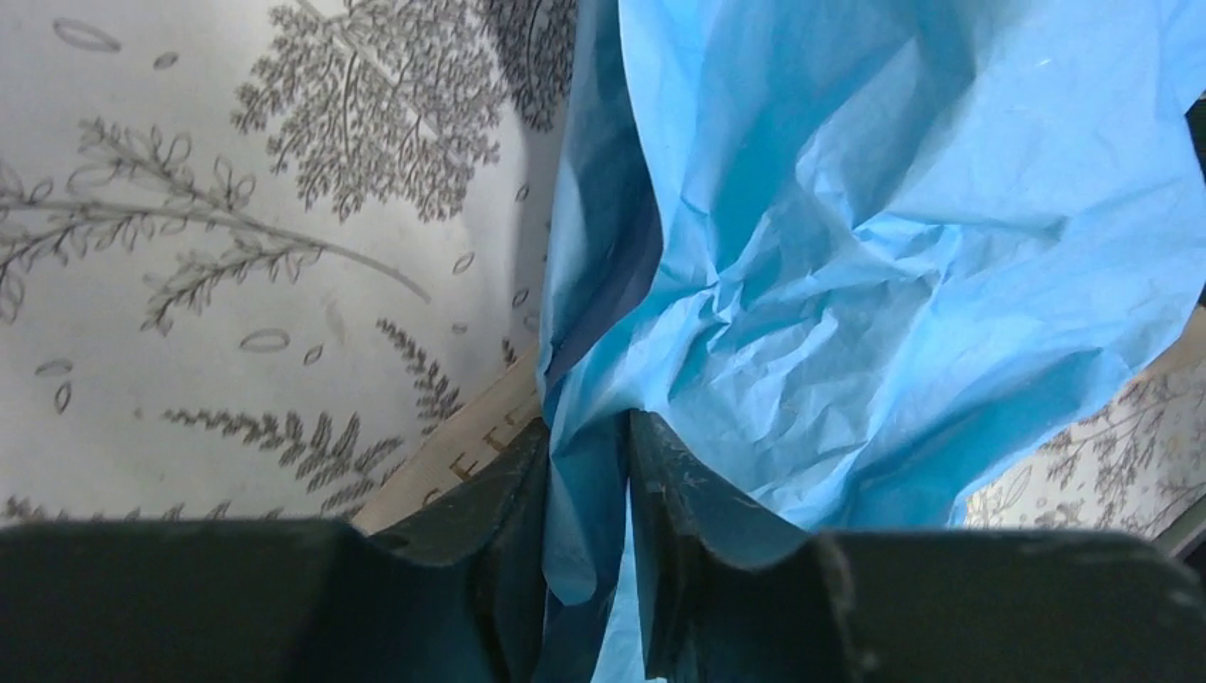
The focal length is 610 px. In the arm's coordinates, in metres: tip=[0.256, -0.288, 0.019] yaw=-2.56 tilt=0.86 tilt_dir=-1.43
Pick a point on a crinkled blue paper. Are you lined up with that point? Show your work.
Crinkled blue paper: at (876, 248)
Spot straight below the gripper: (597, 425)
Error right in the image ~ 0.060 m
Error up in the image ~ 0.043 m
Image right, in the arm's axes = (cos(yaw), sin(yaw)) = (cos(-2.56), sin(-2.56)) = (-0.836, -0.549)
Image up, in the arm's axes = (-sin(yaw), cos(yaw)) = (0.549, -0.836)
Move = error right * image right + error up * image up = 0.060 * (-0.836, -0.549) + 0.043 * (0.549, -0.836) = (-0.027, -0.069) m
Goal = tip + move = (0.256, -0.288) + (-0.027, -0.069) = (0.229, -0.357) m
Length of the move = sqrt((-0.027)**2 + (-0.069)**2) = 0.074 m
Lined up (within 0.02 m)? 0.074 >= 0.02, so no
